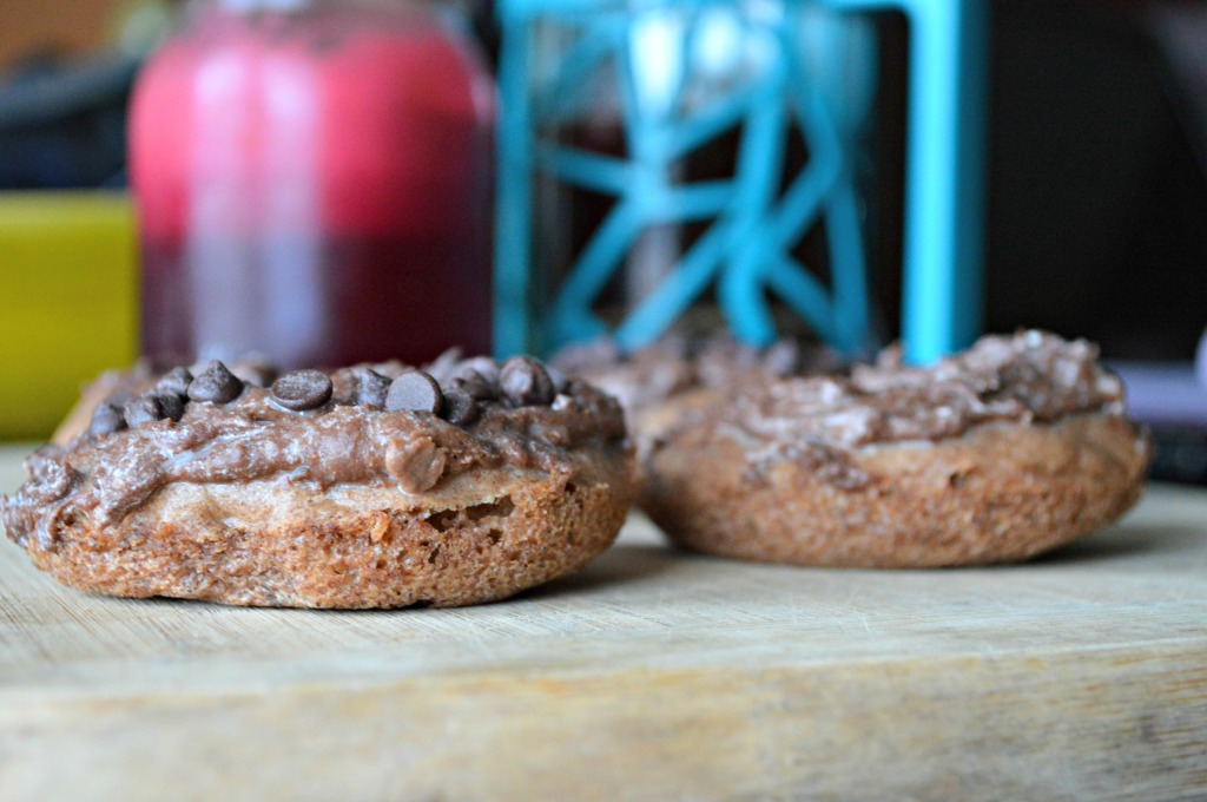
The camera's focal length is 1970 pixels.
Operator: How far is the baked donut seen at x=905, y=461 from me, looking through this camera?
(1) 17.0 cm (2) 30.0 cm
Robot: 2
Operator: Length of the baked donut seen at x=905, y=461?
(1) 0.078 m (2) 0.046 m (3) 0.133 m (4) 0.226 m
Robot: 1
